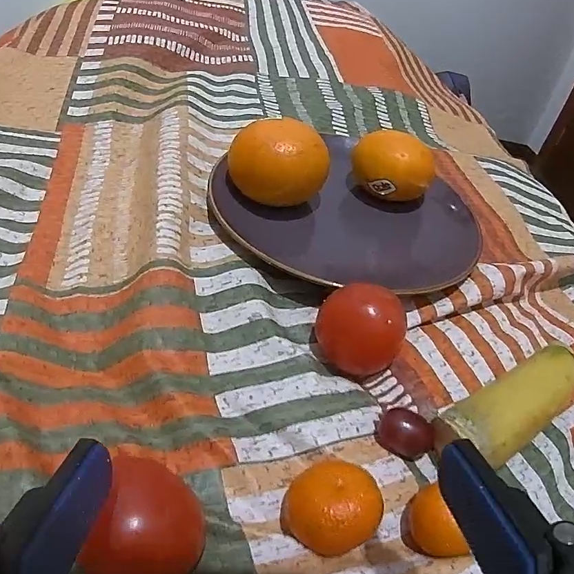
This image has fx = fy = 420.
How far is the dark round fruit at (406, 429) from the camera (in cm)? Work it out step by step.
Real size: about 2.2 cm
Endpoints: (394, 455), (416, 412)
Size in the image = sqrt((416 - 394)^2 + (455 - 412)^2) = 48 px
Depth = focal length * real size / size in the image = 420 * 2.2 / 48 = 19.3 cm
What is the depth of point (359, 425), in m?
0.189
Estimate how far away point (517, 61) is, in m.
1.433
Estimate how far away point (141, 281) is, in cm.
21.9
